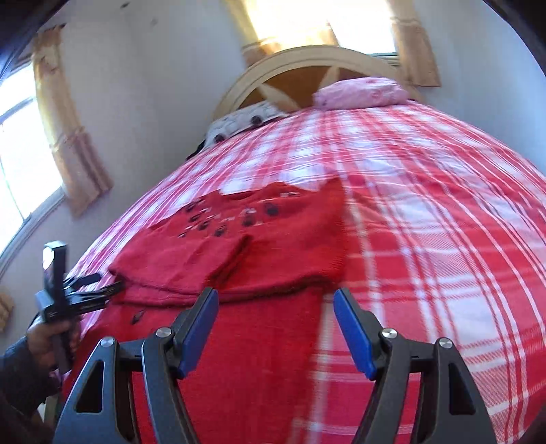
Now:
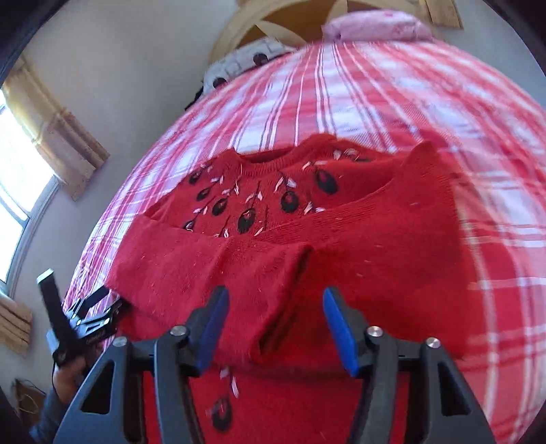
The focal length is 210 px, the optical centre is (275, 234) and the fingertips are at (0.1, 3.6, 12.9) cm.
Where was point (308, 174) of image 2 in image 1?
[261, 205]
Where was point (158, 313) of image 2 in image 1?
[148, 281]
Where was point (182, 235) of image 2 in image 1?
[175, 240]
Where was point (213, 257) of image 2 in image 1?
[193, 248]
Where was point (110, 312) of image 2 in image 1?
[105, 290]
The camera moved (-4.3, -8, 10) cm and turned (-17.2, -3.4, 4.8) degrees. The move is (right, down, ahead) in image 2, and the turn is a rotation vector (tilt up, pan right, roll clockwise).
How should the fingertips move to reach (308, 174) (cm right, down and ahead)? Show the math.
Same point in image 1: (261, 205)
Lens distortion: small
With the camera's turn undone = (261, 205) rotated by (17.2, 3.4, -4.8) degrees = (267, 137)
Parallax in x = 267 - 308 = -41 px
Pixels from centre = 267 - 275 = -8 px
Depth = (focal length · move right - pixels from centre · move ahead) / parallax = (210 · (-4.3) - (-8) · 10) / (-41) = (-903 - (-80)) / (-41) = -823 / (-41) = 20.1 cm
Right of the camera ≈ 3.3 cm
Down from the camera ≈ -6.0 cm
From the fingertips = (right, down, depth) - fingertips = (3.3, -6.0, 20.1) - (0.1, 3.6, 12.9) = (3.2, -9.6, 7.2) cm
Would closing now pinch that exact spot? no
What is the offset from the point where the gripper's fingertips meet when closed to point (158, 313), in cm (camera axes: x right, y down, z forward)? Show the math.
Same point in image 1: (148, 281)
Lens distortion: noticeable, but triangulation still works here
With the camera's turn undone = (148, 281) rotated by (17.2, 3.4, -4.8) degrees = (169, 226)
Parallax in y = 226 - 313 = -87 px
Pixels from centre = 226 - 234 = -8 px
Depth = (focal length · move down - pixels from centre · move ahead) / parallax = (210 · (-8) - (-8) · 10) / (-87) = (-1680 - (-80)) / (-87) = -1600 / (-87) = 18.4 cm
Right of the camera ≈ -12.3 cm
Down from the camera ≈ 8.3 cm
From the fingertips = (right, down, depth) - fingertips = (-12.3, 8.3, 18.4) - (0.1, 3.6, 12.9) = (-12.4, 4.7, 5.5) cm
Would closing now pinch that exact spot? no
